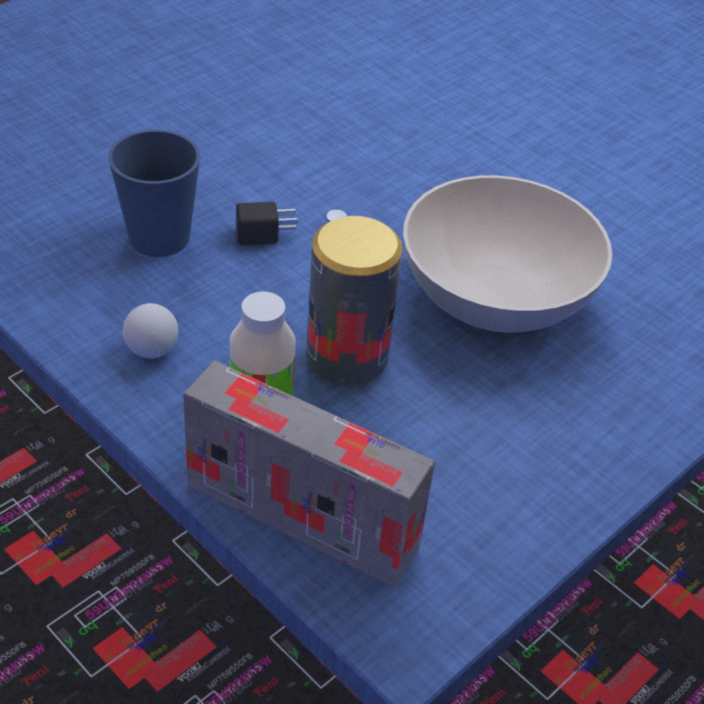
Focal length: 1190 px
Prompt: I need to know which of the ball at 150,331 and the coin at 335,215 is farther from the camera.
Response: the coin

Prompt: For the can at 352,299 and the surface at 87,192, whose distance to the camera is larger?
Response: the surface at 87,192

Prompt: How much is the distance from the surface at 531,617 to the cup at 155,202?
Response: 444 millimetres

